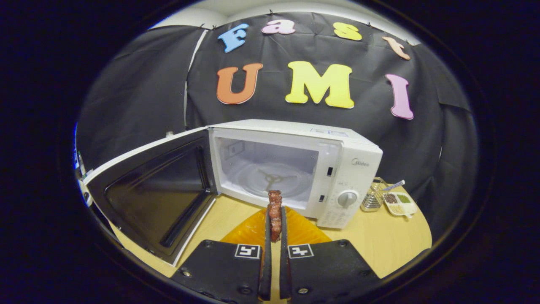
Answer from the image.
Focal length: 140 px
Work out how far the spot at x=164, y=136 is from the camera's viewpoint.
63.0 centimeters
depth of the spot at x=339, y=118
60.8 centimeters
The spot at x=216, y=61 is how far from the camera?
63.6 centimeters
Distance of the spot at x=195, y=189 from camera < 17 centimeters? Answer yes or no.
No
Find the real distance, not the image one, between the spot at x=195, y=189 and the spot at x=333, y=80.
79.3 centimeters
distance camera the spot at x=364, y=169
20.8 centimeters
